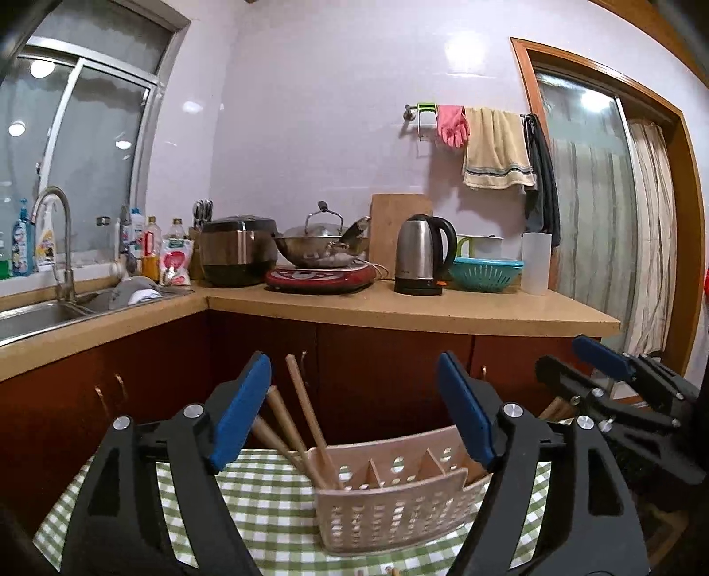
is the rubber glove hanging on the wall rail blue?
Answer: no, the glove hanging on the rail is pink.
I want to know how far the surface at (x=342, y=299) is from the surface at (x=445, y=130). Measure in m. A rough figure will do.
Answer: 0.77m
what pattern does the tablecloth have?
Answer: it has a green and white checked pattern.
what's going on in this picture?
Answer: it's a kitchen seen past black and blue gripper fingers, with a light plastic basket holding wooden sticks on a table and a counter behind it with a sink, a kettle and cookware.
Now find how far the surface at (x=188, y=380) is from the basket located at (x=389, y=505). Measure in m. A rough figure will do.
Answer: 0.69m
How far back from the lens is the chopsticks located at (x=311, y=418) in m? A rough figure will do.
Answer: 0.23m
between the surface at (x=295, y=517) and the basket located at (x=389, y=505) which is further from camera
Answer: The surface at (x=295, y=517)
